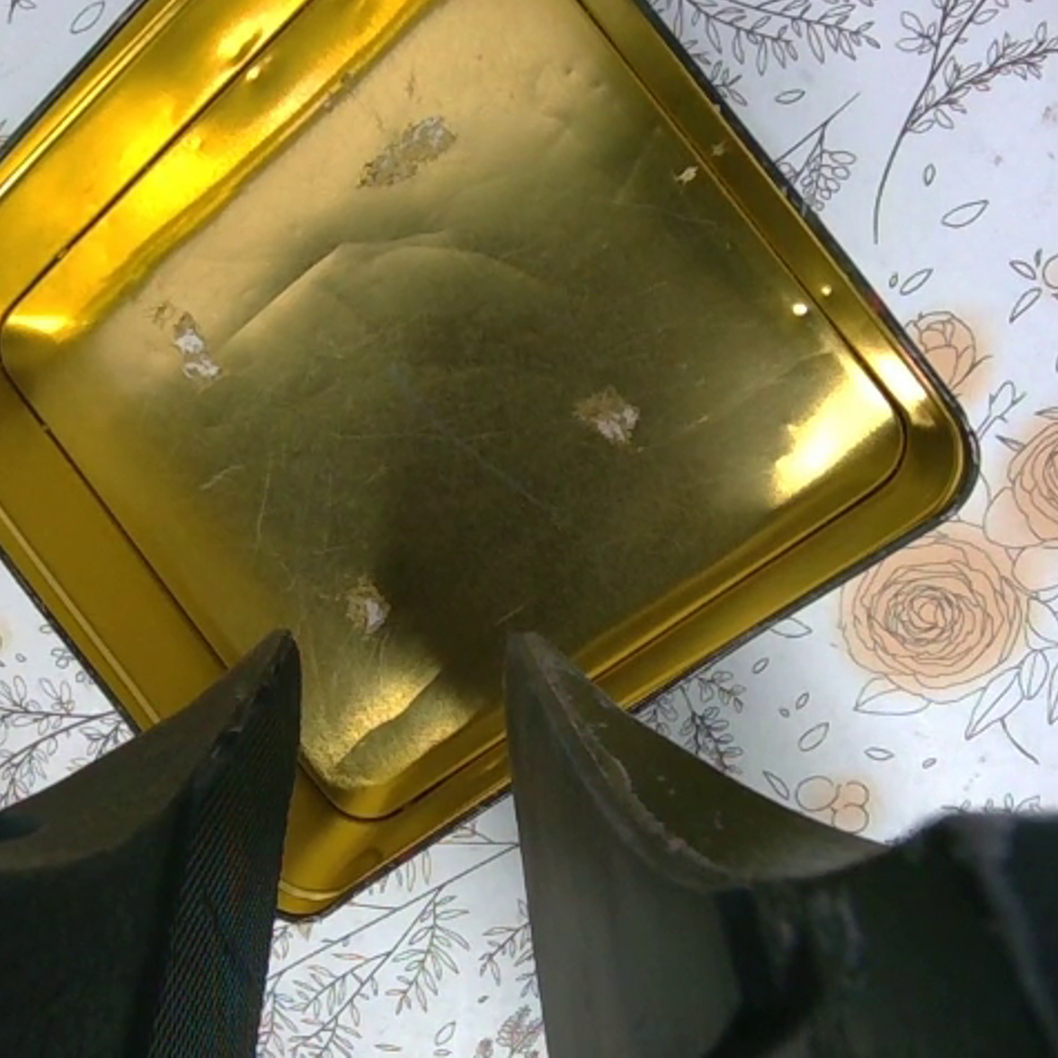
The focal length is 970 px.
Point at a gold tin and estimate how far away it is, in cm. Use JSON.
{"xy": [383, 352], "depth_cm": 23.3}
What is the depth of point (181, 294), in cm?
24.3
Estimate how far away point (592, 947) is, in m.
0.078
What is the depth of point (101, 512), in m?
0.256
